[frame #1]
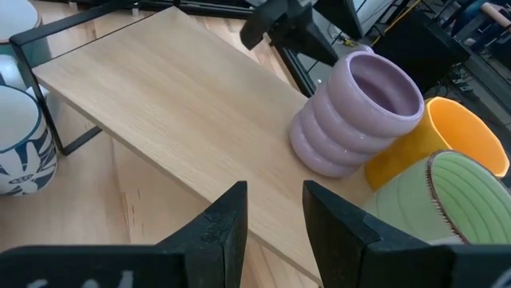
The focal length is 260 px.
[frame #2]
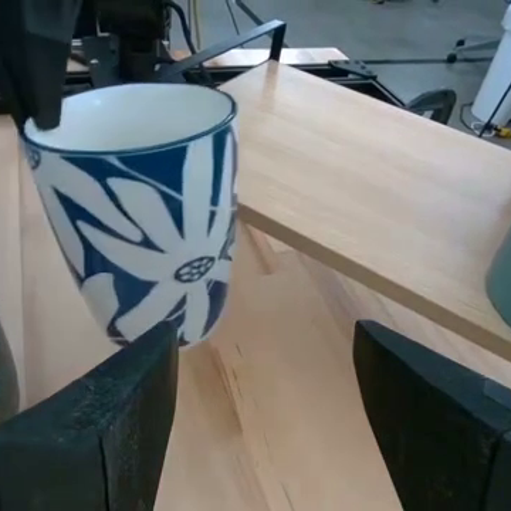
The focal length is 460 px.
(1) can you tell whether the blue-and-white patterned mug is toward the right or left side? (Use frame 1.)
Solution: left
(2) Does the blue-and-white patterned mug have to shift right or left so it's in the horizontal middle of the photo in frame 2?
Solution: right
